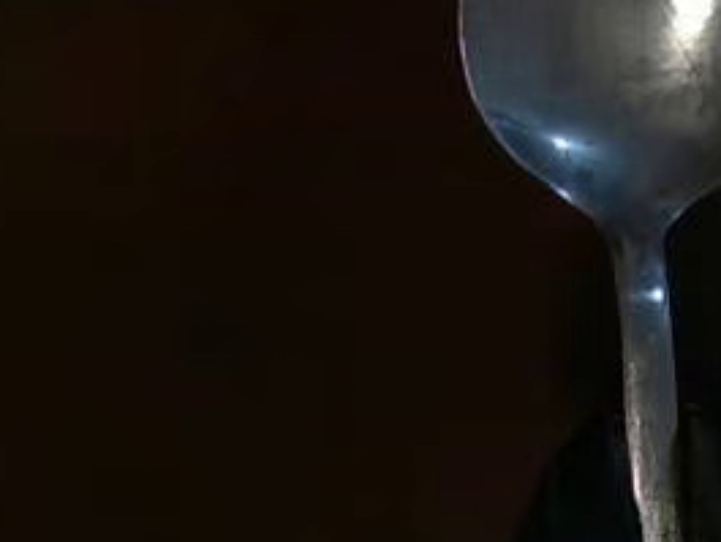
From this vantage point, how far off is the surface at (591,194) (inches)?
Approximately 4.5 in.
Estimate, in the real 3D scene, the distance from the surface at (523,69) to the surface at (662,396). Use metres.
Straight line: 0.039 m.
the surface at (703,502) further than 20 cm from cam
No
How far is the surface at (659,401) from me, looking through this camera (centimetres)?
That's 9.8 cm.
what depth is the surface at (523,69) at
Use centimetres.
I'd say 11.7 cm.
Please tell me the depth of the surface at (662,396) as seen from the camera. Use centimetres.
About 9.9 cm from the camera.
